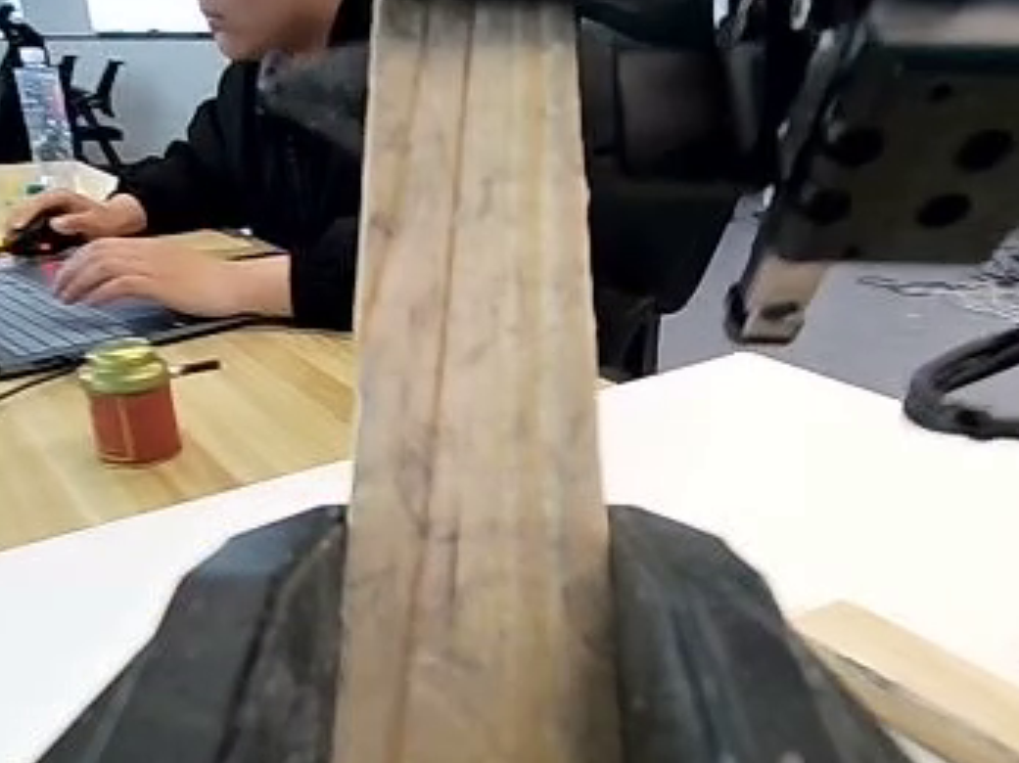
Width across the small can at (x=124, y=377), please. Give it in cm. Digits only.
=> 4.9
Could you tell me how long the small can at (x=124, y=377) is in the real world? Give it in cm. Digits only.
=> 7.6
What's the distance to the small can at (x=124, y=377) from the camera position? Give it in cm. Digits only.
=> 54.1
